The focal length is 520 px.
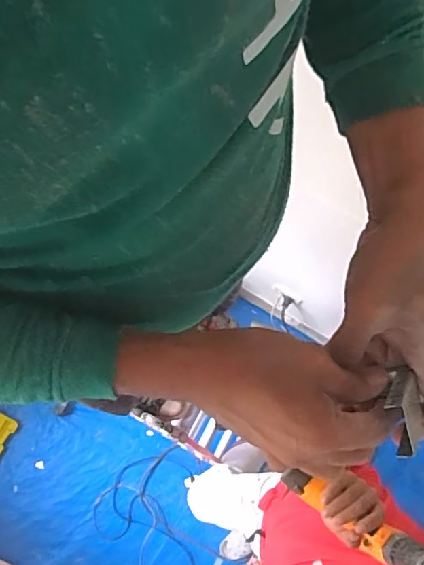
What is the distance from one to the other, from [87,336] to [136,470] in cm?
191.6

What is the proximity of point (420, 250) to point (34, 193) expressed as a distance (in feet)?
0.849

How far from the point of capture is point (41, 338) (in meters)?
0.329

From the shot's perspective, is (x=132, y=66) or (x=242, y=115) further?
(x=242, y=115)

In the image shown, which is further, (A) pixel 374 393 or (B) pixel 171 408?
(B) pixel 171 408

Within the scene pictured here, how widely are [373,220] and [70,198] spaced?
23.3 centimetres

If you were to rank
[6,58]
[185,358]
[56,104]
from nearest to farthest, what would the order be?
[6,58], [56,104], [185,358]

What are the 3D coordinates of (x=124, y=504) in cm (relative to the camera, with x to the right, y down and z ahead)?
(-36.4, 91.7, 201.5)

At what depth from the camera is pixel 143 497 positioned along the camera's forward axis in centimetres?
203.4

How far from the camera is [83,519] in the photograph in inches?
76.96

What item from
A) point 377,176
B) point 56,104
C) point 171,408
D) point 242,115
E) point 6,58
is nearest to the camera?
point 6,58

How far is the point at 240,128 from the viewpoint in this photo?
30.7 centimetres

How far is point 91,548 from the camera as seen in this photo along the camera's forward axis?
1912 mm

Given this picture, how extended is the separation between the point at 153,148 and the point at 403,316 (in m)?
0.202

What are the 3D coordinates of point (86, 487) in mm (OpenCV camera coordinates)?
(-516, 845, 2007)

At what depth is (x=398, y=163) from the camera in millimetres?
385

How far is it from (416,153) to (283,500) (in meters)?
1.038

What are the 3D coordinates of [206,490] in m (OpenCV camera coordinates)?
(-0.017, 0.662, 1.568)

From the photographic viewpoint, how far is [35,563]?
6.121ft

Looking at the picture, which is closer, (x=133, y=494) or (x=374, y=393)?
(x=374, y=393)

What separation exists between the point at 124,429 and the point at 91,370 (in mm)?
1892

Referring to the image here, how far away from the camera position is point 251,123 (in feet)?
1.017

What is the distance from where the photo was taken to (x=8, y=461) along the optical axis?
79.84 inches
